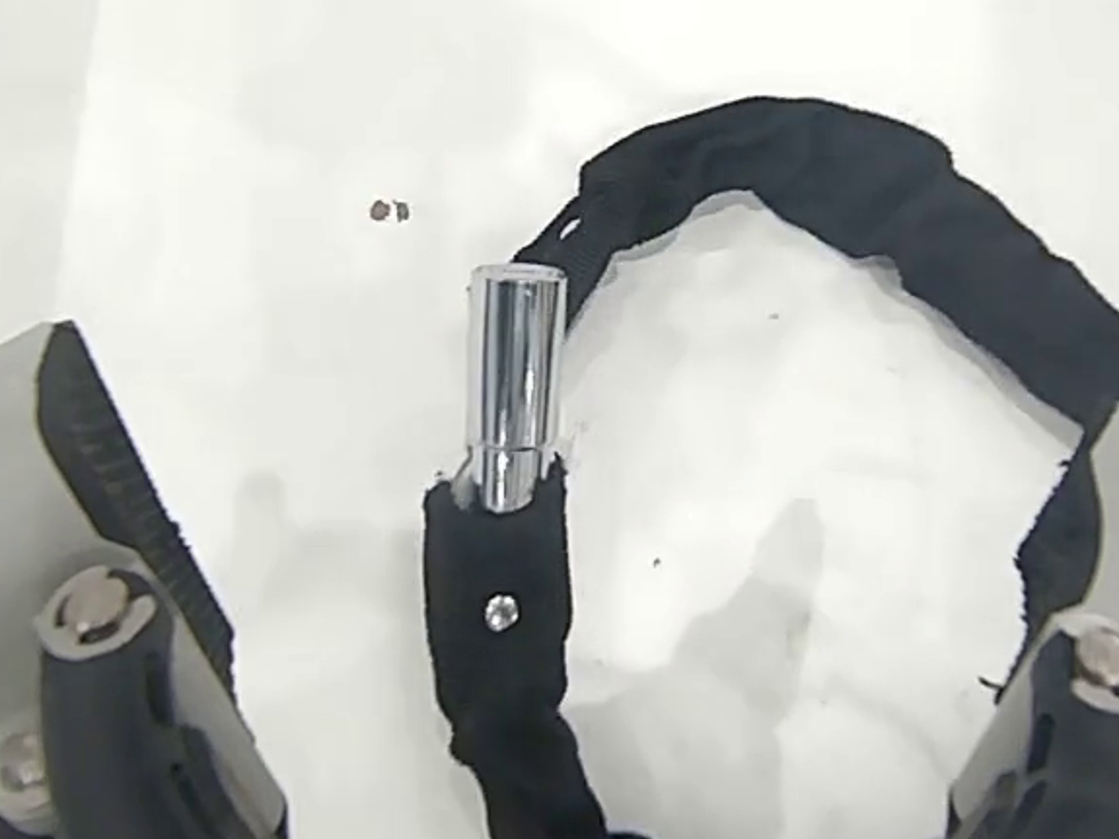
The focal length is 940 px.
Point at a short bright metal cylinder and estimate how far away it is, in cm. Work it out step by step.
Location: (512, 378)
Edge pixels: (511, 511), (519, 262)
Size in the image = sqrt((519 - 511)^2 + (511 - 262)^2) = 249 px
True size ≈ 4.9 cm
Depth = focal length * true size / size in the image = 940 * 4.9 / 249 = 18.5 cm
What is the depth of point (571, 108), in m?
0.236
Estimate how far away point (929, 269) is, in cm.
21.7
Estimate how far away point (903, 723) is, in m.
0.204
